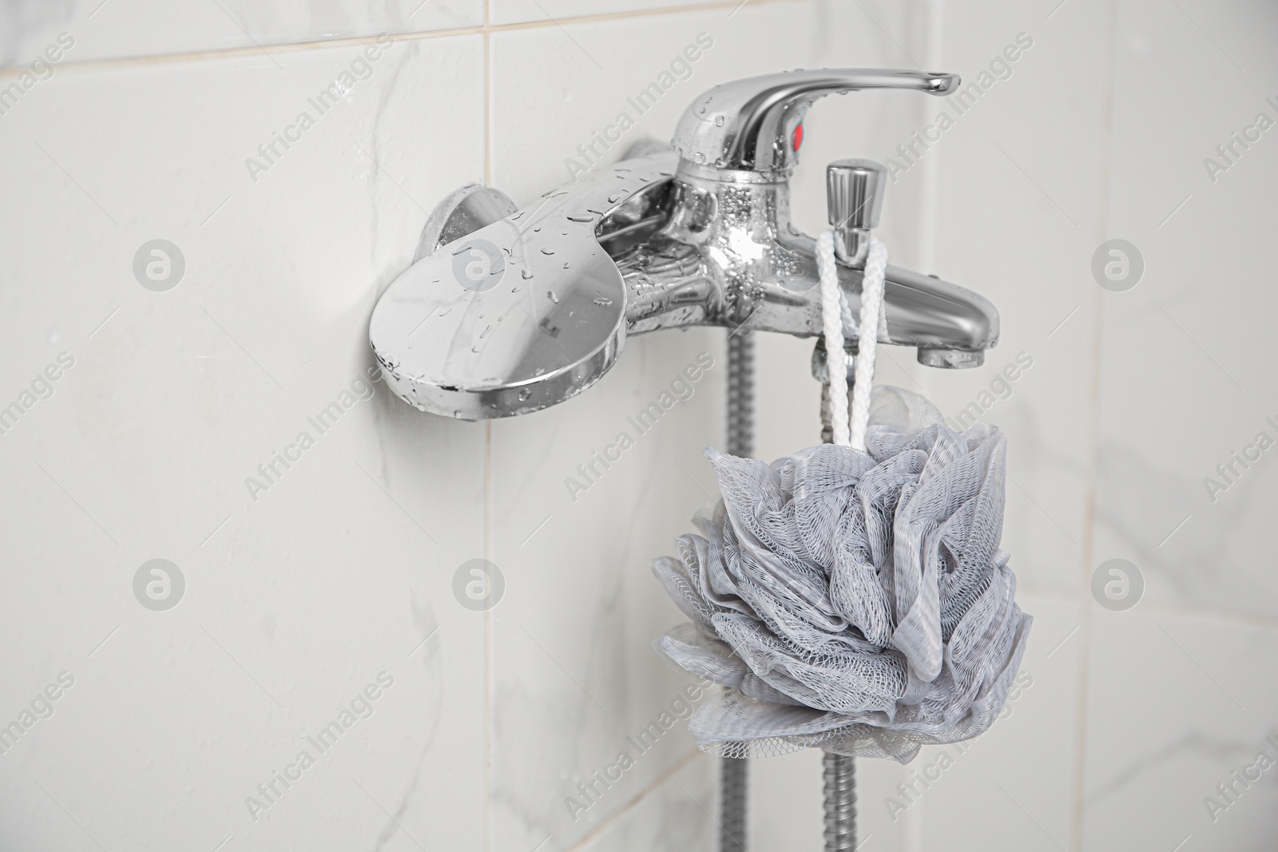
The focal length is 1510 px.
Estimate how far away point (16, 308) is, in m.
0.401
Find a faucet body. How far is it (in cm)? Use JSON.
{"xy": [645, 263], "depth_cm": 54.9}
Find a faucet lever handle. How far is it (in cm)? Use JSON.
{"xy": [775, 114], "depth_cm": 53.8}
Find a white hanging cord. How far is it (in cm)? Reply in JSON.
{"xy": [866, 338], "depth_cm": 54.7}
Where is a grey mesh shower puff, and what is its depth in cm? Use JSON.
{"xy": [853, 592], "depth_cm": 50.9}
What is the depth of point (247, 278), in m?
0.452
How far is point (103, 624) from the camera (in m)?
0.425
